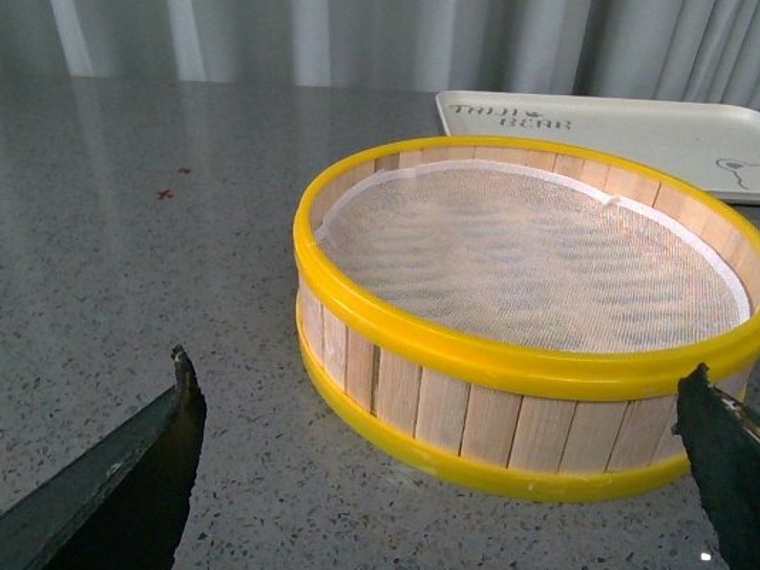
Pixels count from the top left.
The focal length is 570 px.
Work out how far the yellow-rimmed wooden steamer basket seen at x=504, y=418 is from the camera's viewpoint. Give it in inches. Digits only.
7.5
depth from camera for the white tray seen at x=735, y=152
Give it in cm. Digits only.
57.4
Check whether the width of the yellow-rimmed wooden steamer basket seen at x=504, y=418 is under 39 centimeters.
Yes
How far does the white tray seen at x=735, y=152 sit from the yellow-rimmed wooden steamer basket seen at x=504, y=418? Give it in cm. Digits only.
52.8
